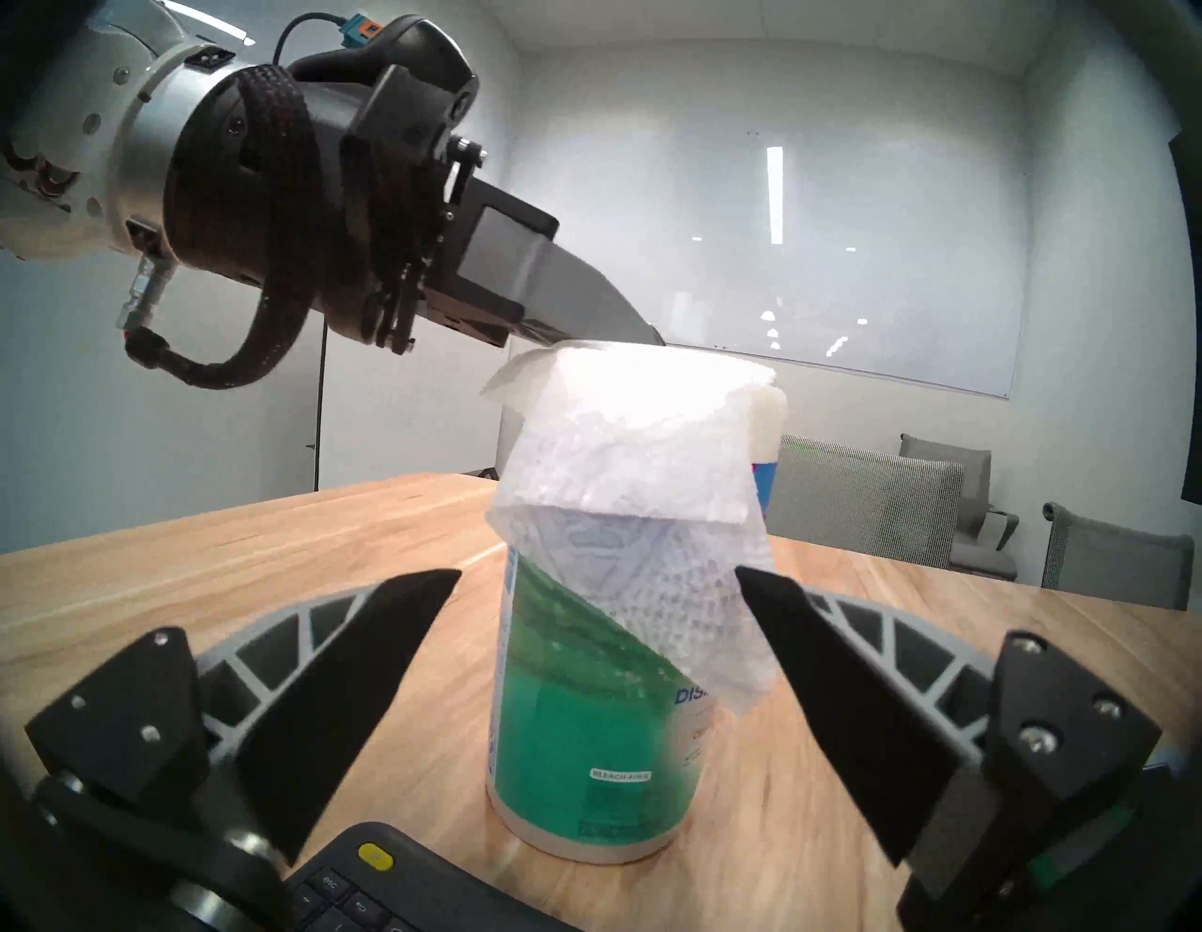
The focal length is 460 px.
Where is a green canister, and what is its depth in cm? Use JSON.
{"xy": [585, 717], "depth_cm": 15.9}
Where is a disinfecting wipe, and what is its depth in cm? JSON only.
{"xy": [624, 468], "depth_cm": 12.7}
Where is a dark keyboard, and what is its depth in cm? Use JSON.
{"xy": [365, 873], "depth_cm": 13.4}
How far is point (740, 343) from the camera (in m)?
2.395
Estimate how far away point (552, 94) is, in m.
2.660
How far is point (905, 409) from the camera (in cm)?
212.5
